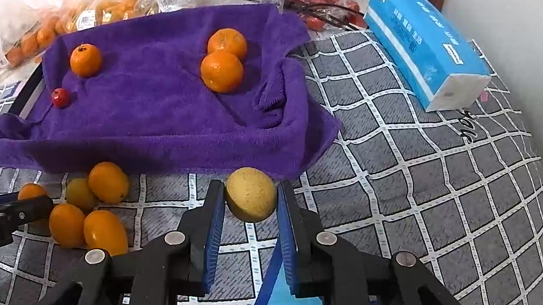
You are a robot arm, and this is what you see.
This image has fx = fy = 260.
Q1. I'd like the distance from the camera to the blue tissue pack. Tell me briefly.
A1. 20.1 centimetres or so.

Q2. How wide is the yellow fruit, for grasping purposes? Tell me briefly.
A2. It measures about 2.2 centimetres.

